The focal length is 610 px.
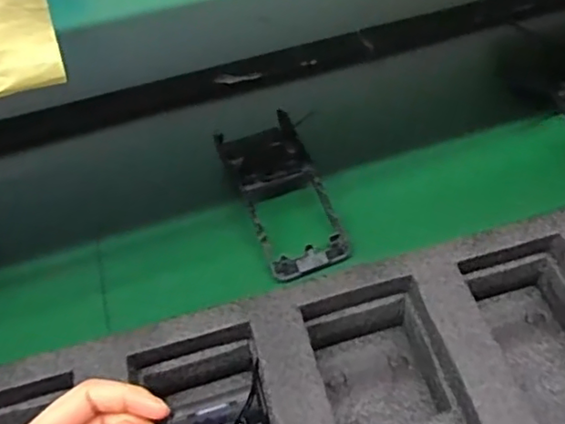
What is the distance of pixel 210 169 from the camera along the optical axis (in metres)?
0.716

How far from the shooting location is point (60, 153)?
70.2 cm

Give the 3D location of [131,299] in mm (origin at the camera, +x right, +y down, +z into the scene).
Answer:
(-130, 76, 548)

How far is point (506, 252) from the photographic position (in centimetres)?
43.7

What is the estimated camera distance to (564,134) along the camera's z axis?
58.4cm

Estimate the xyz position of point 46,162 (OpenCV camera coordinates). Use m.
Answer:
(-0.260, -0.055, 0.698)

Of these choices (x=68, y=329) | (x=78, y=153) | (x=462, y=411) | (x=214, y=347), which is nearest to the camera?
(x=462, y=411)

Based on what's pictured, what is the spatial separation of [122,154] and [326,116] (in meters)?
0.240

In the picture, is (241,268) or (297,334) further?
(241,268)

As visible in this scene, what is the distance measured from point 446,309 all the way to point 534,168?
0.236 meters

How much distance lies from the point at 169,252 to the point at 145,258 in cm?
2.2

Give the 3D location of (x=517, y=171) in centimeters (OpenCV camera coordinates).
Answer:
(22.5, -3.8, 57.2)

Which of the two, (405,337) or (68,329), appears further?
(68,329)

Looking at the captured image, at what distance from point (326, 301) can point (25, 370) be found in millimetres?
199

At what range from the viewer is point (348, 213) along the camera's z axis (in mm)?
559

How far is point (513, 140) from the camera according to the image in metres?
0.596

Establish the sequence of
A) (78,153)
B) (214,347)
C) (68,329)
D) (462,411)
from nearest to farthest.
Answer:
(462,411), (214,347), (68,329), (78,153)

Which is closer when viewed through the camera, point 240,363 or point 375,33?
point 240,363

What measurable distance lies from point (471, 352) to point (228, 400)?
178mm

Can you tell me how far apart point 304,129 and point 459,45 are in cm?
20.7

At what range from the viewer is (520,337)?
1.503 feet

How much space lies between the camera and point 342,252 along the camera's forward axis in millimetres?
537

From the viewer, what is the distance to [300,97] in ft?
2.342
